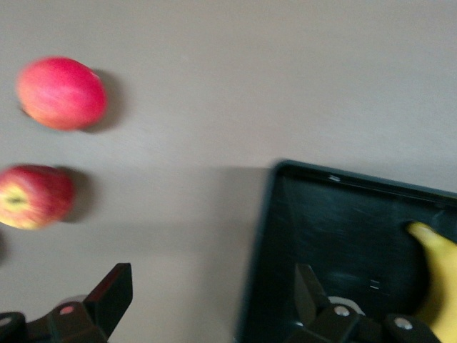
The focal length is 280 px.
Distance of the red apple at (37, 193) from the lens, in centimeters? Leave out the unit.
27.9

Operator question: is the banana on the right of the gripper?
Yes

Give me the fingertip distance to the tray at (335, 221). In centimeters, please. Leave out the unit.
20.8

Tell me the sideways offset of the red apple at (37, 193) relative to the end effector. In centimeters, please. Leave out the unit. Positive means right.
-18.7

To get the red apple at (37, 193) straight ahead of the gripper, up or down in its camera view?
up

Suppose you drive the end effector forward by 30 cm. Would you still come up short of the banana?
No

